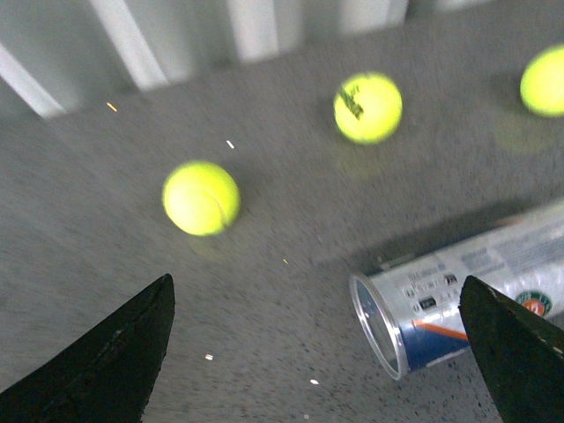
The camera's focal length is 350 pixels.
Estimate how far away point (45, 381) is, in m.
0.06
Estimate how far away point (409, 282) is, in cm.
23.5
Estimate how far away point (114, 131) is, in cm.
44.5
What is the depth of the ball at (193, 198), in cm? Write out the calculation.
Actual size ≈ 6.9 cm
Edges: (162, 198), (239, 198)
Size in pixels = 239 − 162 = 77 px
Depth = focal length × actual size / size in pixels = 350 × 6.9 / 77 = 31.4 cm
